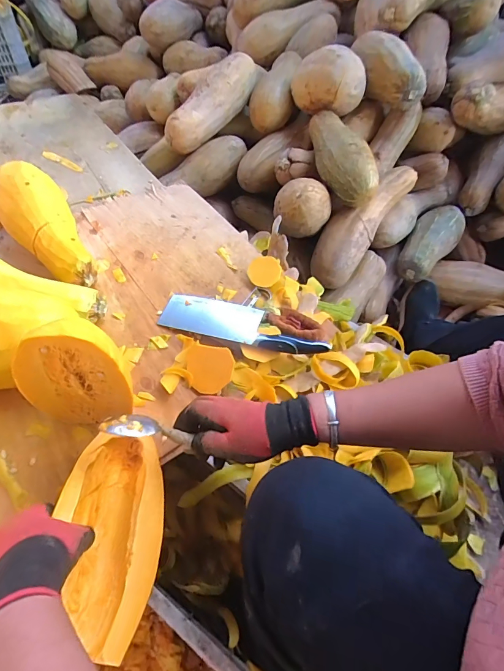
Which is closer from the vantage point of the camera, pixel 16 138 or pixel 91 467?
pixel 91 467

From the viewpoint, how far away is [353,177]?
0.782m

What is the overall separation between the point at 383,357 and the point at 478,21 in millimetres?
1076

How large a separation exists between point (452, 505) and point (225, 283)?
1.614 ft

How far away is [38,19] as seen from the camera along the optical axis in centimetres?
160.1

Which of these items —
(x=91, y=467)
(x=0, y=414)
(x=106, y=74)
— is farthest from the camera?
(x=106, y=74)

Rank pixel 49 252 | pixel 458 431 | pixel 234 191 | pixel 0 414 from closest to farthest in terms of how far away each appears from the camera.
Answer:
pixel 458 431, pixel 0 414, pixel 49 252, pixel 234 191

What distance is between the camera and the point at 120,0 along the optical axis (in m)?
1.502

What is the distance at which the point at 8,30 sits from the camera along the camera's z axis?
4.959 ft

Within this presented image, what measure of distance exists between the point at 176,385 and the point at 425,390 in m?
0.357

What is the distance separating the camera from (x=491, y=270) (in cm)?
103.0

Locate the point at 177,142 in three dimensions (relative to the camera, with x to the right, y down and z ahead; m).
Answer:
(-0.198, -0.515, 0.964)

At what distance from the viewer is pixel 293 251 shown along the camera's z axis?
93.1 centimetres

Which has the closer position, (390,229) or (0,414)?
(0,414)

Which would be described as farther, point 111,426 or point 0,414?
point 0,414

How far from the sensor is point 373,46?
906mm

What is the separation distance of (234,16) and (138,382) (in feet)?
4.558

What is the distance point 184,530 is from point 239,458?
0.370 meters

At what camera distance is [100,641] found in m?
0.373

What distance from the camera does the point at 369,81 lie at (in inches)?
36.66

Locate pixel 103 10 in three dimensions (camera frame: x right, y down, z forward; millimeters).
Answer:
(-662, -1445, 1584)

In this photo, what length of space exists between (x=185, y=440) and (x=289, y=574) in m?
0.197

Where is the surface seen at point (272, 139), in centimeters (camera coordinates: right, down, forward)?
(5.7, -53.5, 99.0)
